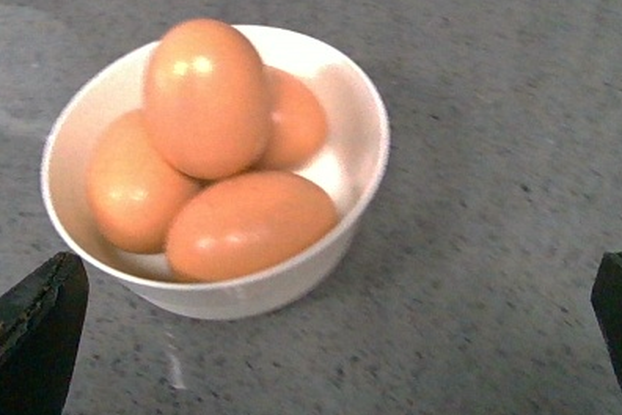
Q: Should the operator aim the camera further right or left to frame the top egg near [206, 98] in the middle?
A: left
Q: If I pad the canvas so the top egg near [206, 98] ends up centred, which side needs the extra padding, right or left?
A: left
